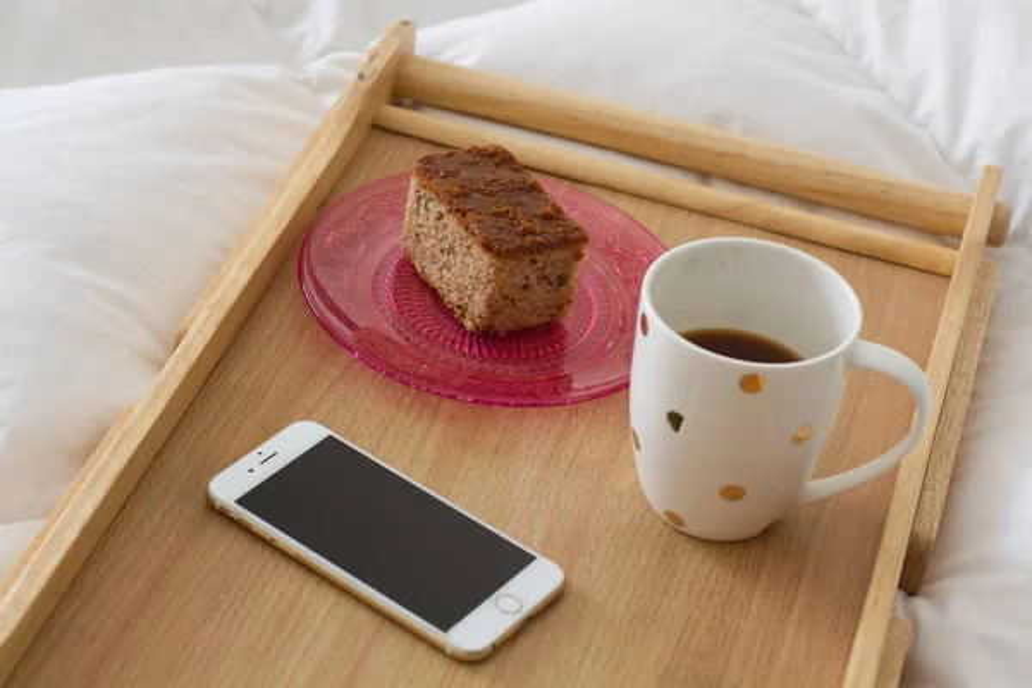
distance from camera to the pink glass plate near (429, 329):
91 centimetres
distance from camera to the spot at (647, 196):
102 centimetres
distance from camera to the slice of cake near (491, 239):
88 centimetres
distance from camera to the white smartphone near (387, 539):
80 centimetres
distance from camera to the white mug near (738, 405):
77 centimetres
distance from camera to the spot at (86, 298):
96 centimetres
